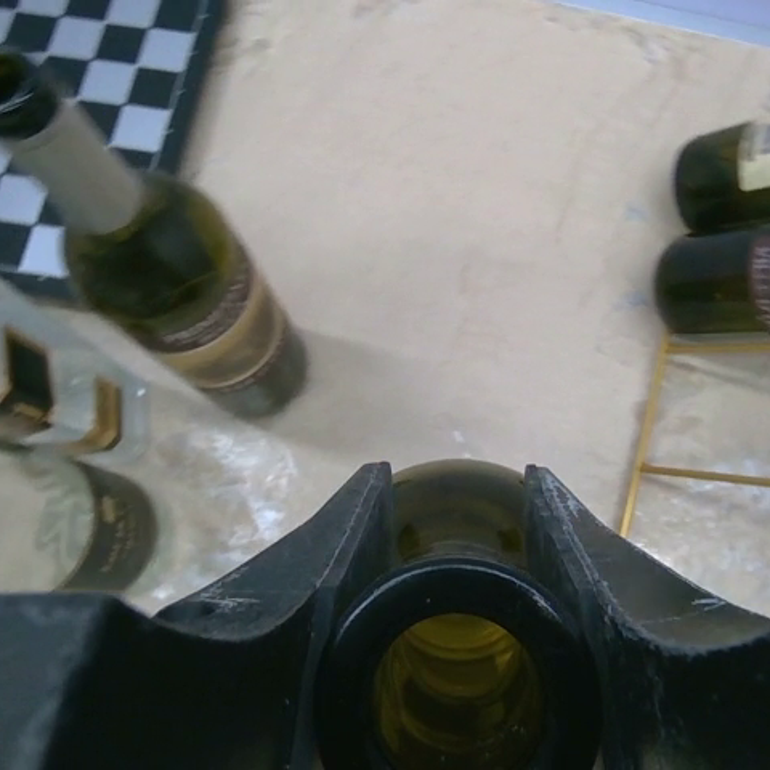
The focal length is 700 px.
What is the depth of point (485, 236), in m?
0.518
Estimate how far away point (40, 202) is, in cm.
49.6
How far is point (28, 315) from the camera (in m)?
0.343
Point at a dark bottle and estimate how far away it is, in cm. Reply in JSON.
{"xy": [166, 276], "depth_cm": 29.4}
